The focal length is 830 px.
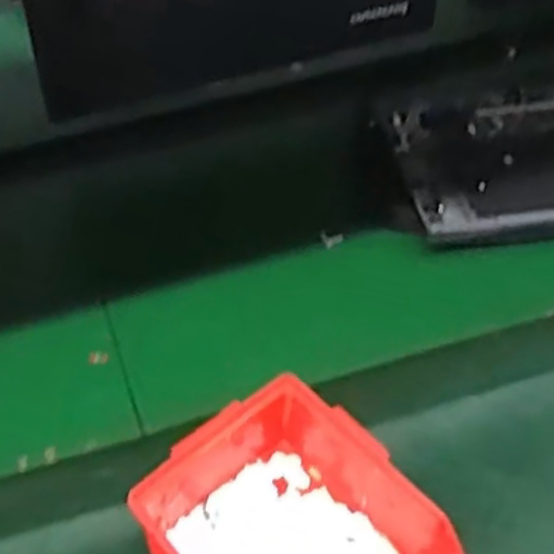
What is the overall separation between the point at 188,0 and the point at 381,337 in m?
0.313

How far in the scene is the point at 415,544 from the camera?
1.617 feet

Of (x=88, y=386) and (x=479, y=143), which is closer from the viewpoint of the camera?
(x=88, y=386)

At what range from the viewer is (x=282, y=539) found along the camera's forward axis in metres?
0.496

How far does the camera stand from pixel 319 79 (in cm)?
76.9

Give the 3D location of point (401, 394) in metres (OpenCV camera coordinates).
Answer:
(0.076, 0.073, 0.555)

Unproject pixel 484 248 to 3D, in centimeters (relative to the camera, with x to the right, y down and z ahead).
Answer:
(14.6, -2.2, 63.1)

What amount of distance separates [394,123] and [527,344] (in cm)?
24.4

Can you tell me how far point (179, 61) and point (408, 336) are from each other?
30.3 centimetres

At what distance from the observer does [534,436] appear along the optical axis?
21.11 inches

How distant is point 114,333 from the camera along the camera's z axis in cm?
59.9

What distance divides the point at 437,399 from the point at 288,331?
0.356 feet

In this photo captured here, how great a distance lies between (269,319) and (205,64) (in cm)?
24.6

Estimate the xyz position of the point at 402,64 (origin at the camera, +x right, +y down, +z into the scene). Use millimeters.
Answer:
(113, -196, 774)

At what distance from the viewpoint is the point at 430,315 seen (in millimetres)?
595

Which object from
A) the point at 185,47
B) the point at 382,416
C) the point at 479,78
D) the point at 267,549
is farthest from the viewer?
the point at 479,78

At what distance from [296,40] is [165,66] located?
4.82 inches

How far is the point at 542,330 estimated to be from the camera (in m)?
0.578

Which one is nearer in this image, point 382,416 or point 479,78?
point 382,416

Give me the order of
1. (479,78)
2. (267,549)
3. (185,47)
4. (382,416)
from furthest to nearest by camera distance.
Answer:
(479,78) → (185,47) → (382,416) → (267,549)

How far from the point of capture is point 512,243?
0.633 metres

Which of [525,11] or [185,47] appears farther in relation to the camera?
[525,11]

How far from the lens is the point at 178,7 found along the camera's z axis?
2.193 feet
